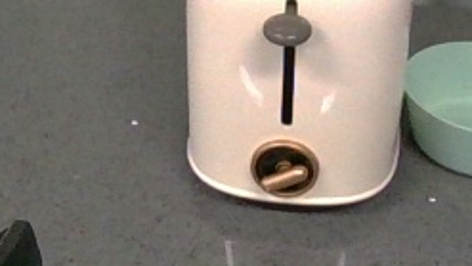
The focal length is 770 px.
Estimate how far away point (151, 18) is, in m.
0.70
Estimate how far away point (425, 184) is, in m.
0.50
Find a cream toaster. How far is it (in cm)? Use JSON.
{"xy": [297, 20], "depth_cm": 37.4}
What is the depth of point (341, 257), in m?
0.44
